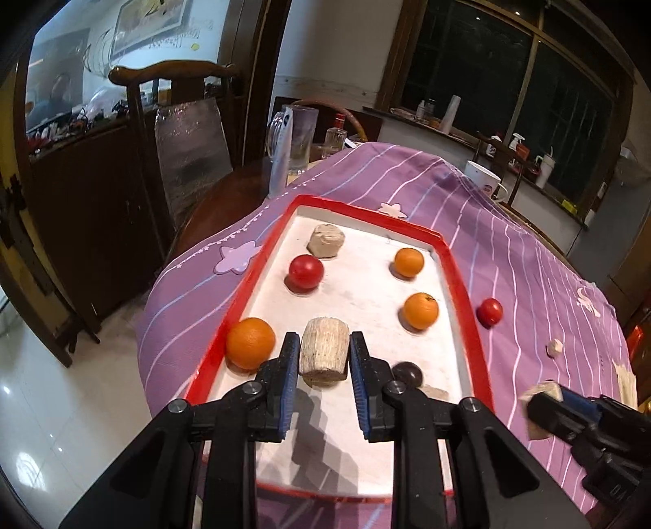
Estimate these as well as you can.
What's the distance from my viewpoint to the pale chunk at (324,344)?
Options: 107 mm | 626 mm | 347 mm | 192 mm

107 mm

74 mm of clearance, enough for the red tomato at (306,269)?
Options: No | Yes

Yes

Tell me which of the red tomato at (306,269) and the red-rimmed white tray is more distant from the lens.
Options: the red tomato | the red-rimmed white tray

the red tomato

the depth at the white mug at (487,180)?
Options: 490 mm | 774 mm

490 mm

